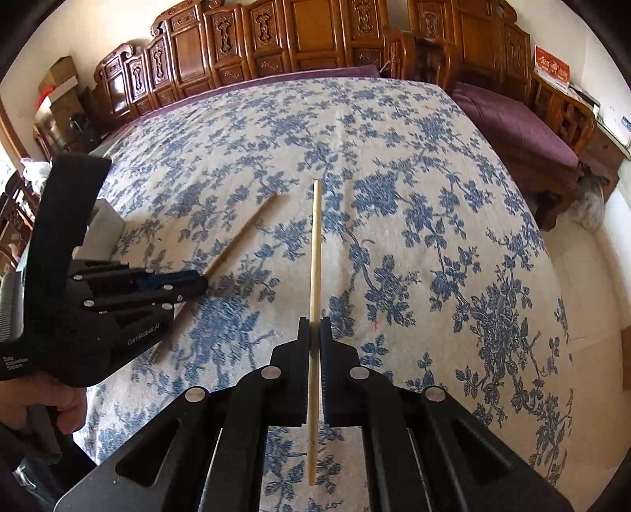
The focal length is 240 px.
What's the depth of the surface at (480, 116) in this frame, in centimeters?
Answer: About 50.0 cm.
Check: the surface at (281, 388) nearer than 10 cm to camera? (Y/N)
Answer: Y.
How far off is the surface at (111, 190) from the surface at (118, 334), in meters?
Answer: About 0.446 m.
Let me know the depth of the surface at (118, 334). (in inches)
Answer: About 3.3 in.
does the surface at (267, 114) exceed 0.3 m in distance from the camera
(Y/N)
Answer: Y.
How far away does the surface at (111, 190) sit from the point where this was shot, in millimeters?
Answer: About 343 mm.
